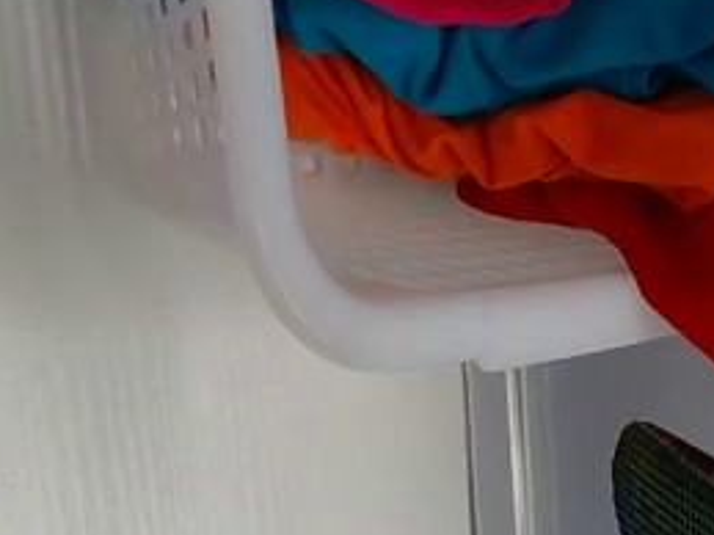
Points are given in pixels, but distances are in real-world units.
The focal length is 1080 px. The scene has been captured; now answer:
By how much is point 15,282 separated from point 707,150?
0.174 m

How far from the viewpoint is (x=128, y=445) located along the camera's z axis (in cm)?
29.0

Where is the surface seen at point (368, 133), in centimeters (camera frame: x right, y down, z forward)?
(0.3, -3.8, 31.5)

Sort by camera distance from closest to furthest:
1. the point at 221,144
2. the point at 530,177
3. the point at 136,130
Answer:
the point at 221,144, the point at 136,130, the point at 530,177

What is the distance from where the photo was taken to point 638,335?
26.9 centimetres

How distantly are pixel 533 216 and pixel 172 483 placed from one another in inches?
5.42

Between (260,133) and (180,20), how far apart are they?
5.5cm

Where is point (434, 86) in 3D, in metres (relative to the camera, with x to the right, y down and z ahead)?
(0.021, -0.049, 0.301)

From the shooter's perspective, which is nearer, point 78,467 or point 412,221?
point 78,467

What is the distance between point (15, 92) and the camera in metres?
0.272

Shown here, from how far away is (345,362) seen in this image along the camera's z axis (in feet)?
0.686

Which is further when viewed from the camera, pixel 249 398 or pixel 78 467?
pixel 249 398

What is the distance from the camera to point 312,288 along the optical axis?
0.201 m

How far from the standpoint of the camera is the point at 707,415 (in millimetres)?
419

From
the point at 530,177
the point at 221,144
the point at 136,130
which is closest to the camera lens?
the point at 221,144

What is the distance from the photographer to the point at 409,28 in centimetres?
29.2

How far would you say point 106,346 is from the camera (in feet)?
0.941

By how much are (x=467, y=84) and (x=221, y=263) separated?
0.280ft

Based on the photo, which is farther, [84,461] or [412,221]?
[412,221]

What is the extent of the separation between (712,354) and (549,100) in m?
0.079

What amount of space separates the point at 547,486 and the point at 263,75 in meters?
0.281

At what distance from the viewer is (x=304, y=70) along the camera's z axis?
0.991ft

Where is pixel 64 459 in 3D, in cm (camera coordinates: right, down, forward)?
(-7.7, 5.0, 27.8)
